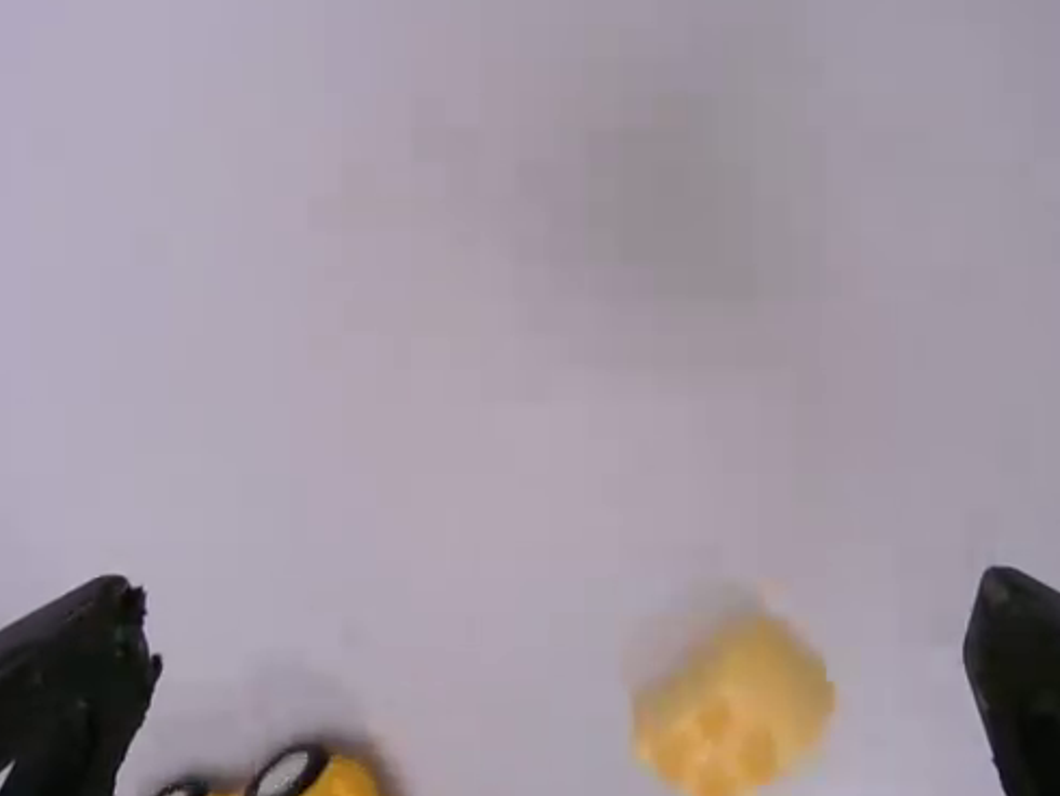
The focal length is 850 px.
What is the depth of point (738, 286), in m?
0.213
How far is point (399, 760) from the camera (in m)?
0.255
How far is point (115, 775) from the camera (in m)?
0.089
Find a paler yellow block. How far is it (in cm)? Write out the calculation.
Position in the image: (745, 710)
Opposite edges: (688, 658), (784, 772)
Apparent size = √((784 - 688)² + (772 - 658)²) = 149 px
True size ≈ 4.2 cm
Distance = focal length × true size / apparent size = 850 × 4.2 / 149 = 24.0 cm
